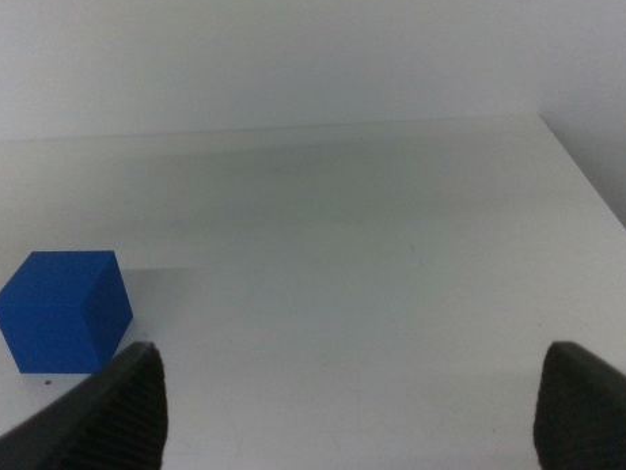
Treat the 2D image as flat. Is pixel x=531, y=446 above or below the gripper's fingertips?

Pixel x=531, y=446 appears below the gripper's fingertips in the 2D image.

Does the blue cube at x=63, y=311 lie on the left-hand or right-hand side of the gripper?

Easy: left.

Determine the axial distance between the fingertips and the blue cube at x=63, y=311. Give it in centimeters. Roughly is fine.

It's 18 centimeters.

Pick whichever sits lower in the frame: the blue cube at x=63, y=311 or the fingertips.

The fingertips are lower in the frame.

